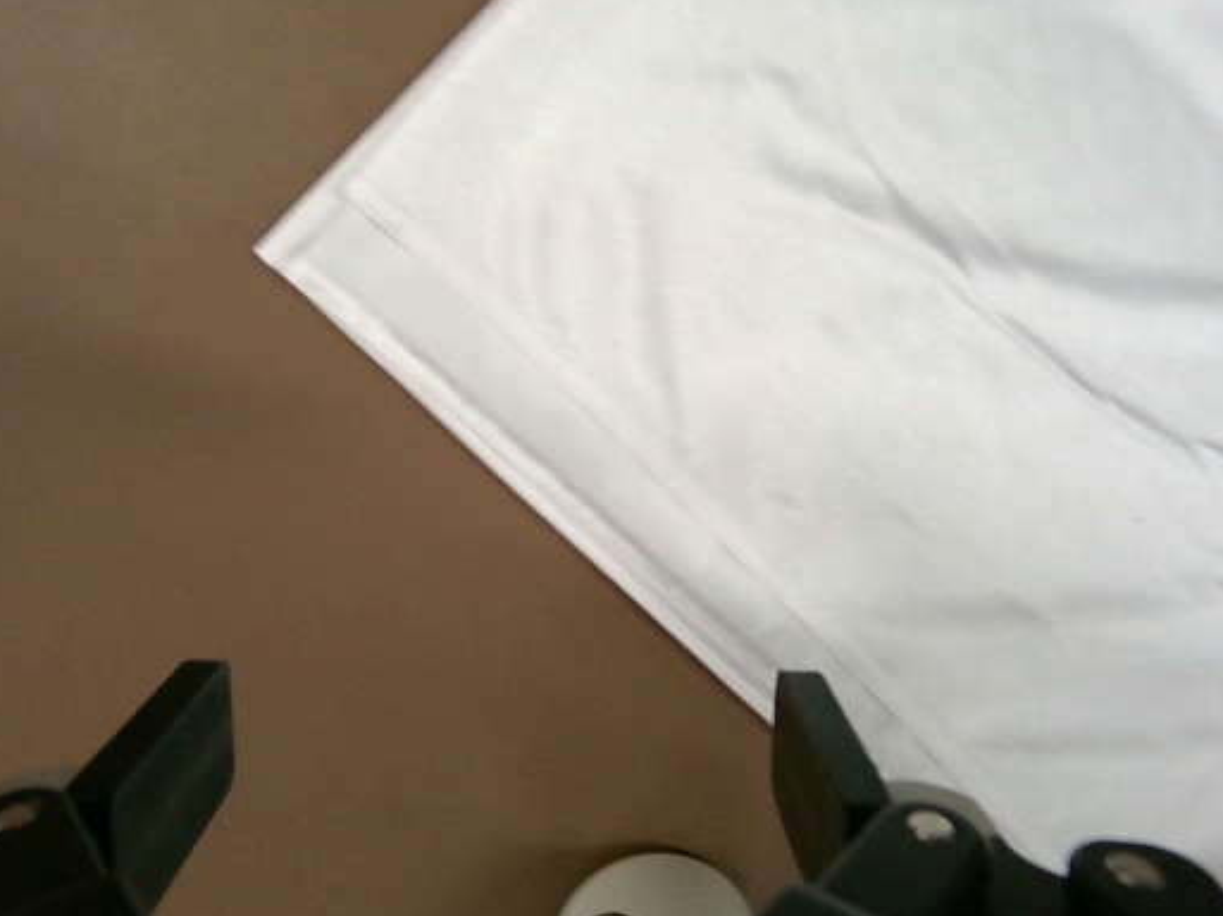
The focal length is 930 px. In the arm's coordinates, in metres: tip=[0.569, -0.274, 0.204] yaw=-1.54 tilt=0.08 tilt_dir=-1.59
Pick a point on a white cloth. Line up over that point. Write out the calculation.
White cloth: at (845, 234)
Where the gripper would land: (498, 475)
Offset right in the picture ≈ 0.139 m
Offset up in the picture ≈ 0.093 m
Picture right, in the arm's axes = (cos(yaw), sin(yaw)) = (cos(-1.54), sin(-1.54)) = (0.031, -1.000)
Picture up, in the arm's axes = (-sin(yaw), cos(yaw)) = (1.000, 0.031)
Move = offset right * picture right + offset up * picture up = 0.139 * (0.031, -1.000) + 0.093 * (1.000, 0.031) = (0.097, -0.136) m
Target = tip + move = (0.569, -0.274) + (0.097, -0.136) = (0.666, -0.410) m
Length of the move = sqrt(0.097^2 + (-0.136)^2) = 0.167 m
Lined up before the move (within 0.02 m)? 0.167 >= 0.02, so no
